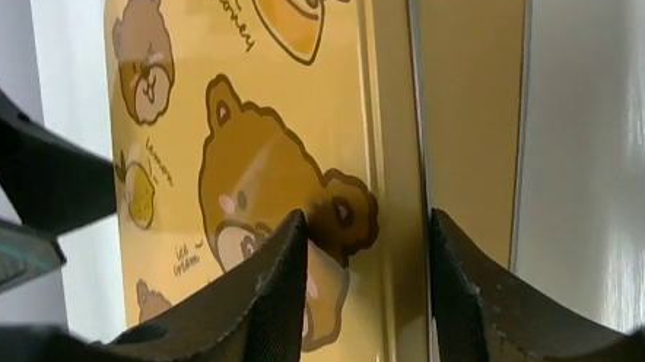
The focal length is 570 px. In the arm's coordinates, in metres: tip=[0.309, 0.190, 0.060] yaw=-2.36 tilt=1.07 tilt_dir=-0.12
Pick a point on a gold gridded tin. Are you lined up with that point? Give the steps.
Gold gridded tin: pixel (267, 50)
Spot straight below the gripper: (369, 225)
Gap right in the picture ≈ -0.024 m
Gap up in the picture ≈ 0.047 m
Picture right, in the arm's axes = (cos(yaw), sin(yaw)) = (cos(-2.36), sin(-2.36)) = (-0.710, -0.704)
Picture up, in the arm's axes = (-sin(yaw), cos(yaw)) = (0.704, -0.710)
Move = gap right × picture right + gap up × picture up = -0.024 × (-0.710, -0.704) + 0.047 × (0.704, -0.710) = (0.050, -0.016) m
New position = tip + move = (0.309, 0.190) + (0.050, -0.016) = (0.359, 0.174) m
Length of the move = √(0.050² + (-0.016)²) = 0.052 m
Lined up (within 0.02 m)? 0.052 ≥ 0.02, so no
